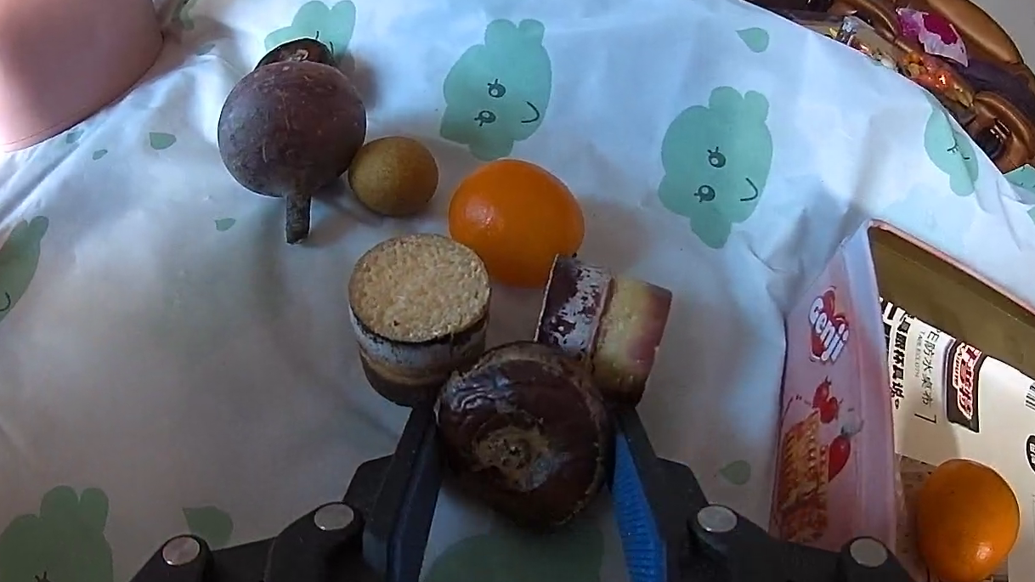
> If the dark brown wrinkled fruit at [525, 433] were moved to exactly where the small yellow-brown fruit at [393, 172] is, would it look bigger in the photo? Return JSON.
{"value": "no"}
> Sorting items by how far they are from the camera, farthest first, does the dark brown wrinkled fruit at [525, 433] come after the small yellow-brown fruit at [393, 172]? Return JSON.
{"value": "yes"}
